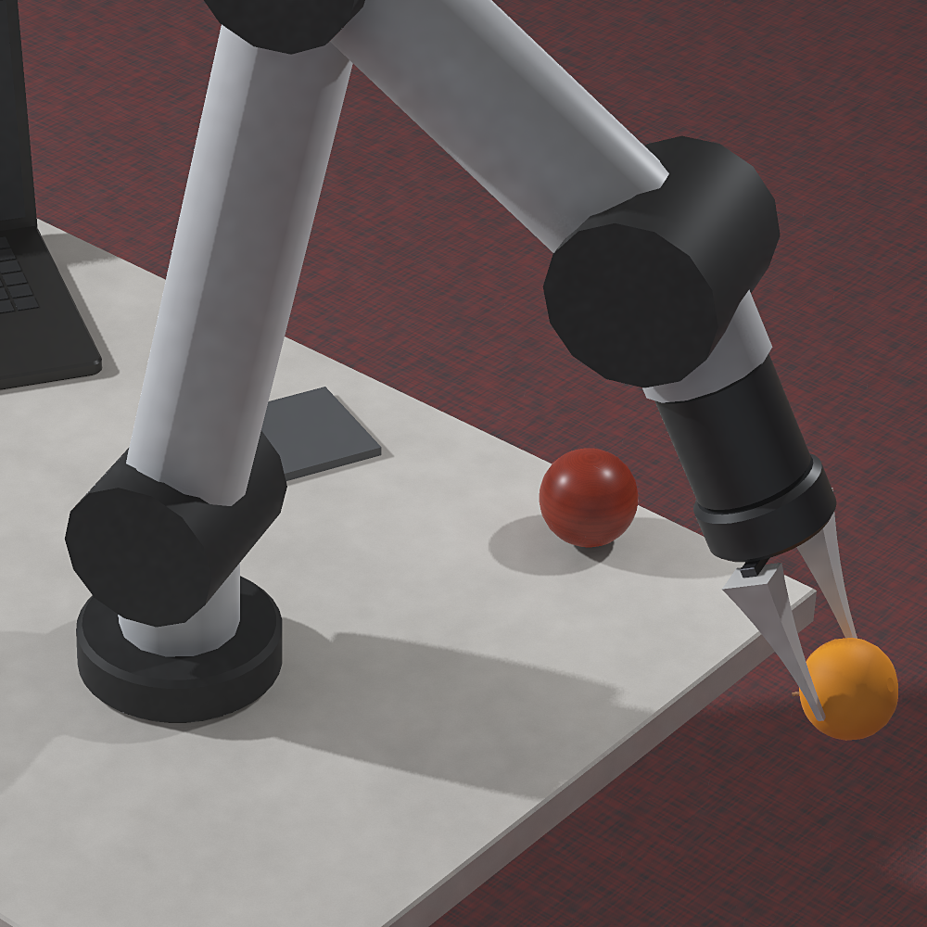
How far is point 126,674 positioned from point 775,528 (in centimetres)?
46.1

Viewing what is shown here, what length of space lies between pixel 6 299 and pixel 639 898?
1.049 meters

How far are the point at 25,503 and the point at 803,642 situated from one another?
57.51 inches

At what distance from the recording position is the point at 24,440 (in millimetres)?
2361

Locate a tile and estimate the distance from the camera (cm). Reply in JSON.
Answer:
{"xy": [315, 434], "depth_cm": 236.8}

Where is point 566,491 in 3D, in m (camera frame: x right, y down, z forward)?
(0.071, 0.019, 2.234)

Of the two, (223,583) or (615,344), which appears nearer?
(615,344)

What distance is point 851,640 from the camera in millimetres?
1939

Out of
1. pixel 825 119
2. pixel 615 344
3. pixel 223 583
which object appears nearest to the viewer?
pixel 615 344

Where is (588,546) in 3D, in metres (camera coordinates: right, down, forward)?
(0.086, 0.057, 2.257)

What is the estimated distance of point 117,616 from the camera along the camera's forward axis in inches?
83.90

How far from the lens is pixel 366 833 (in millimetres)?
2013

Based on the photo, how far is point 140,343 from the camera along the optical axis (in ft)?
8.125

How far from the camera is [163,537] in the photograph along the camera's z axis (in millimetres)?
2021

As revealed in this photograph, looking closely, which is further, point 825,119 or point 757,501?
point 825,119

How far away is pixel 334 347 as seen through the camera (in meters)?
4.051

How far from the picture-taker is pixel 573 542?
7.395ft

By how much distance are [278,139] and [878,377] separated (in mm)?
2263
